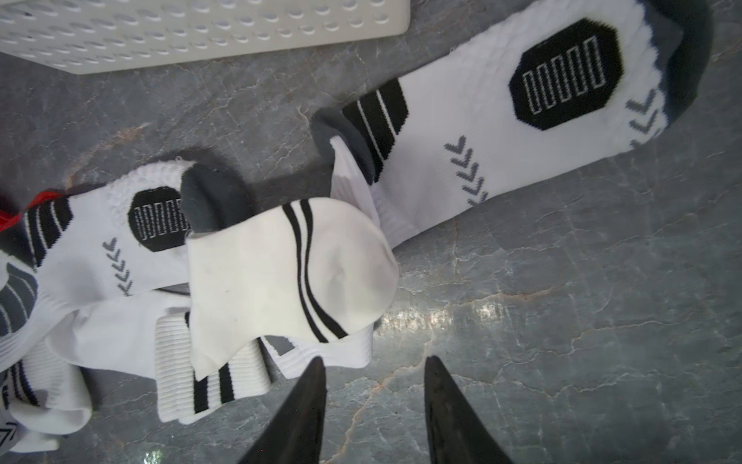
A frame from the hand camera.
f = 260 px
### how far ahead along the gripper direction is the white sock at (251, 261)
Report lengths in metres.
0.066 m

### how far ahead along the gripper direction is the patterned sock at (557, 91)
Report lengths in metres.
0.103 m

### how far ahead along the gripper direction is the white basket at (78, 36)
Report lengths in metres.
0.117 m

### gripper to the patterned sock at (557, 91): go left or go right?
right

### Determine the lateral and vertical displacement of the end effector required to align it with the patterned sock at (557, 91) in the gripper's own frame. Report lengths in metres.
right 0.104 m / up 0.086 m

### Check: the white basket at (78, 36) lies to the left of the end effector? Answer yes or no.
yes

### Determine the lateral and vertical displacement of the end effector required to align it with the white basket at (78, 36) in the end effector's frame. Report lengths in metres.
left 0.174 m / up 0.112 m

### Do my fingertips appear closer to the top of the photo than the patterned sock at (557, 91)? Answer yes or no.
no

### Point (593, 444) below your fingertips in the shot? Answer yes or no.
yes

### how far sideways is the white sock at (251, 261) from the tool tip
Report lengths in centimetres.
left 7.3 cm

